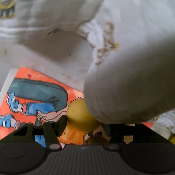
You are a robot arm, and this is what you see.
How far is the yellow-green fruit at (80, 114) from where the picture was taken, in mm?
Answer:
around 140 mm
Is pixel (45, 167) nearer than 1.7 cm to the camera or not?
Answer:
no
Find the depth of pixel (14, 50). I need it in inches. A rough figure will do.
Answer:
around 5 in
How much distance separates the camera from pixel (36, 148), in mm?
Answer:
around 50 mm
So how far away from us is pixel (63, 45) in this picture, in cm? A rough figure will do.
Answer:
around 12 cm
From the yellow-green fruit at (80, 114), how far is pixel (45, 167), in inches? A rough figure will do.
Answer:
around 4 in
